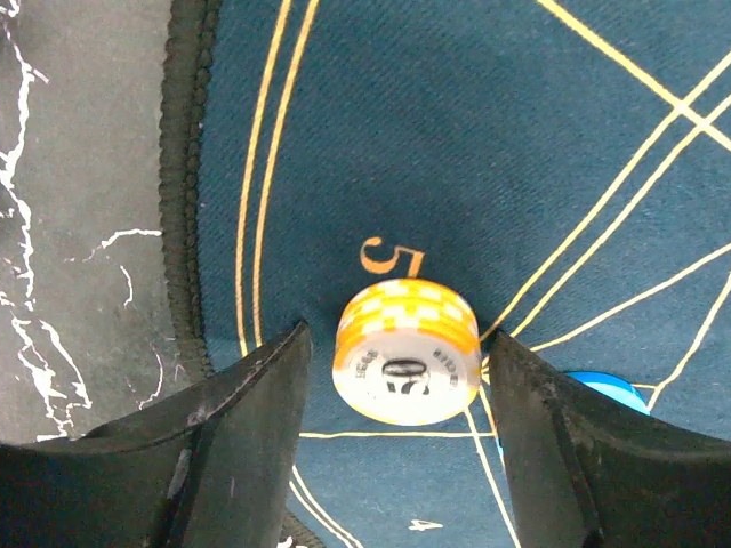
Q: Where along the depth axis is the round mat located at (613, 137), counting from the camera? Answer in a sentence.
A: The round mat located at (613, 137) is at a depth of 0.103 m.
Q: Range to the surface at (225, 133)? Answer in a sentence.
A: In camera coordinates, the surface at (225, 133) has a depth of 0.113 m.
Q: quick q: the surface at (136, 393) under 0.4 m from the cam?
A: Yes.
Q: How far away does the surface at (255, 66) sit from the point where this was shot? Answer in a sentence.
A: The z-distance from the camera to the surface at (255, 66) is 0.104 m.
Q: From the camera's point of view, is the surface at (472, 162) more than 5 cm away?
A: Yes.
